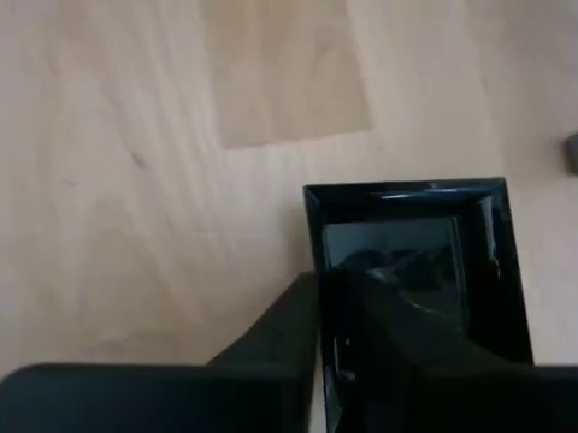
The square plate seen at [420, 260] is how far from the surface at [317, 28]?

About 0.079 metres.

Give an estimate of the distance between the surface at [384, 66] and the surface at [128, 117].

Close to 0.081 metres.

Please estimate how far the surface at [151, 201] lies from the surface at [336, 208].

0.050 metres

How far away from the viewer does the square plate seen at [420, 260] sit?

I'd estimate 0.110 metres.

